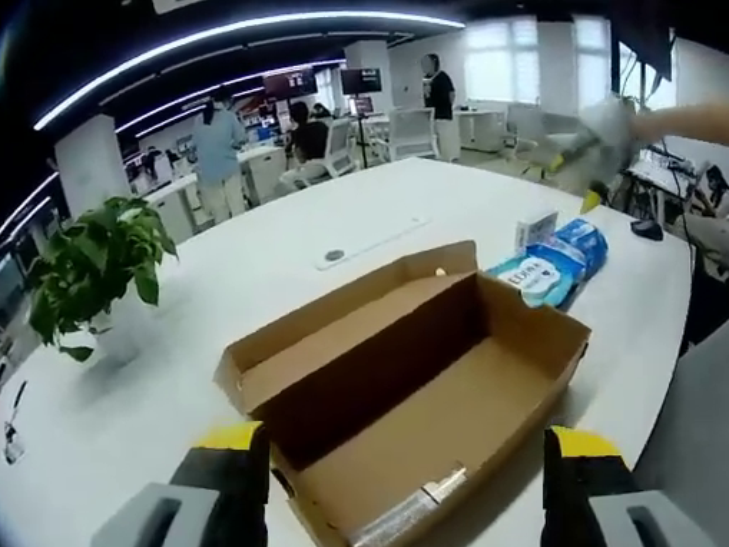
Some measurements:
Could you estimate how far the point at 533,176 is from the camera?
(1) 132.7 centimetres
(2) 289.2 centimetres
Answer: (2) 289.2 centimetres
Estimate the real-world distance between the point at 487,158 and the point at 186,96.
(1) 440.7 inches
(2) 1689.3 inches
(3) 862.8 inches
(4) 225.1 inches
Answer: (4) 225.1 inches
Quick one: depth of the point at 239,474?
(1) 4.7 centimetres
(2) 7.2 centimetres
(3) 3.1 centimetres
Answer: (2) 7.2 centimetres
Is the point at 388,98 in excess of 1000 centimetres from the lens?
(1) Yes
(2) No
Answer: (2) No
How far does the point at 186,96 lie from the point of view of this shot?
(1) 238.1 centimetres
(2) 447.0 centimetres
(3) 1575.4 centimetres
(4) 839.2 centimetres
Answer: (2) 447.0 centimetres
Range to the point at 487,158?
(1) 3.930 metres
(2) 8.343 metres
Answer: (1) 3.930 metres
